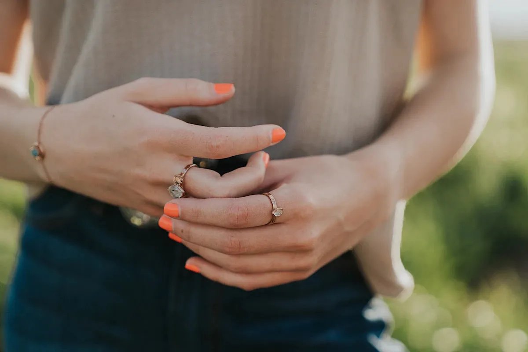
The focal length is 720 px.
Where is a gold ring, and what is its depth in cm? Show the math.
Position in the image: (179, 183)
Opposite edges: (172, 197), (189, 163)
Span in pixels = sqrt((189 - 172)^2 + (197 - 163)^2) = 38 px
Actual span ≈ 2.7 cm
Distance from the camera = focal length * actual span / span in pixels = 720 * 2.7 / 38 = 51.2 cm
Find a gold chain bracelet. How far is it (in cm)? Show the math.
Position in the image: (38, 145)
Opposite edges: (44, 111), (47, 181)
Span in pixels = sqrt((47 - 44)^2 + (181 - 111)^2) = 70 px
Actual span ≈ 5.4 cm
Distance from the camera = focal length * actual span / span in pixels = 720 * 5.4 / 70 = 55.5 cm
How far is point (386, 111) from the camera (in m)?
0.625
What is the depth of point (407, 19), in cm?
58.9
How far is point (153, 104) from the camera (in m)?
0.530
